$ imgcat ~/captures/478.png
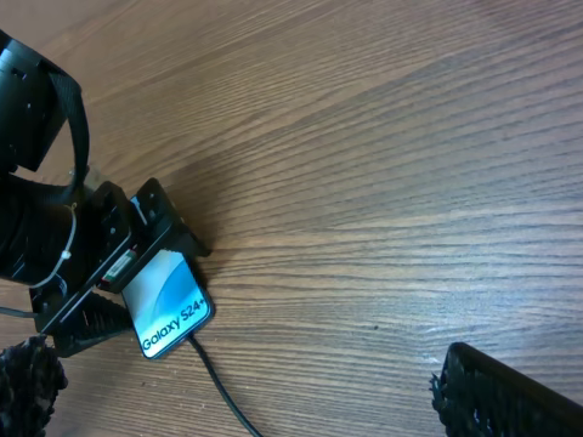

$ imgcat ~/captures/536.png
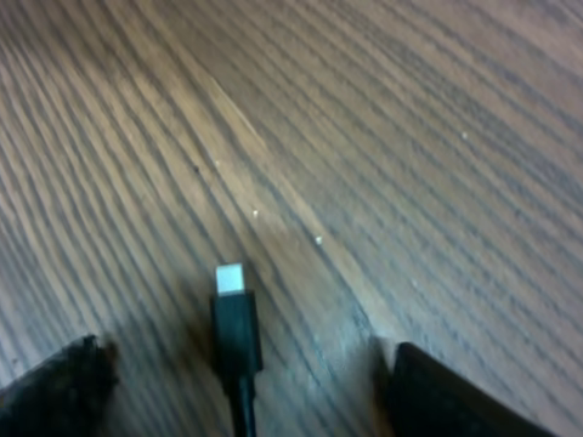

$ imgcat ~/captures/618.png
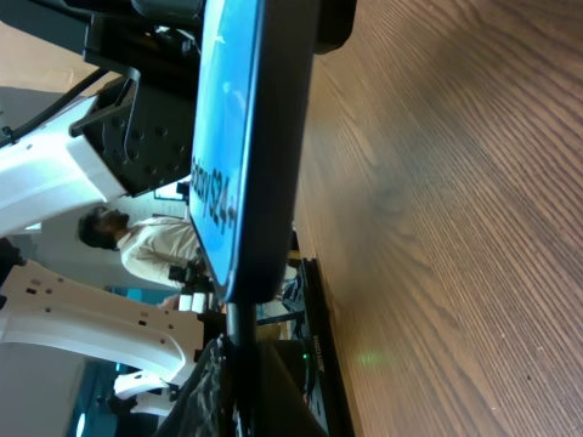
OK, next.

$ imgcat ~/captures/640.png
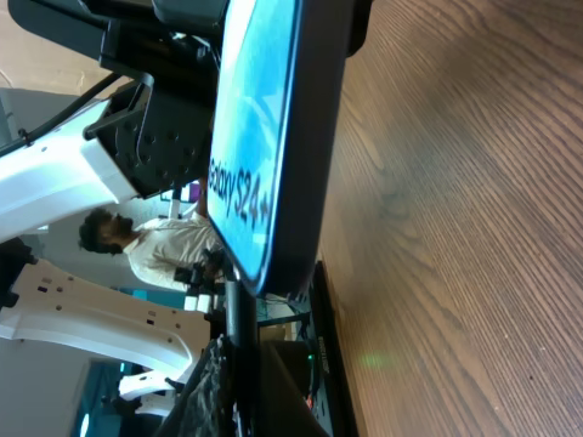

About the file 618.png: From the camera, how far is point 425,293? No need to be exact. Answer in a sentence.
The depth at point 425,293 is 0.31 m.
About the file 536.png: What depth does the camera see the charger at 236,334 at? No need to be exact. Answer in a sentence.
The charger at 236,334 has a depth from the camera of 0.10 m.
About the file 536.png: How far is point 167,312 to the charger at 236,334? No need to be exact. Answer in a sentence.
A string stretched from point 167,312 to the charger at 236,334 would measure 0.02 m.
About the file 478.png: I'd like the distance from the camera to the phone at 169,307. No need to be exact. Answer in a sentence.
Looking through the camera, the phone at 169,307 is about 0.33 m away.
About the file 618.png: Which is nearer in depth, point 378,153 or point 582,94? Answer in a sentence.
Out of point 378,153 and point 582,94, closest to the camera is point 582,94.
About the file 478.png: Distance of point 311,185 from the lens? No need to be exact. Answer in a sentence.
Point 311,185 appears at a camera distance of 0.32 m.
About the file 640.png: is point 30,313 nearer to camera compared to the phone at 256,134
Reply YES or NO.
NO
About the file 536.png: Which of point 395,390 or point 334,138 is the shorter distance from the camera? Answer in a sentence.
Measured from the camera, the closer of point 395,390 and point 334,138 is point 395,390.
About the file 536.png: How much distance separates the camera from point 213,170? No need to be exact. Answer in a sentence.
The distance from the camera to point 213,170 comes out to 0.12 m.
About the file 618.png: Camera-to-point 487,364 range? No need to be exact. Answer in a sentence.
Point 487,364 lies at roughly 0.24 m from the camera.
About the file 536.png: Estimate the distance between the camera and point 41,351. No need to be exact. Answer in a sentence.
Point 41,351 lies at roughly 0.10 m from the camera.
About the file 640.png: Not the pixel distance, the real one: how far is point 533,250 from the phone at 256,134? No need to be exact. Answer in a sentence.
Point 533,250 and the phone at 256,134 are 0.21 m apart.
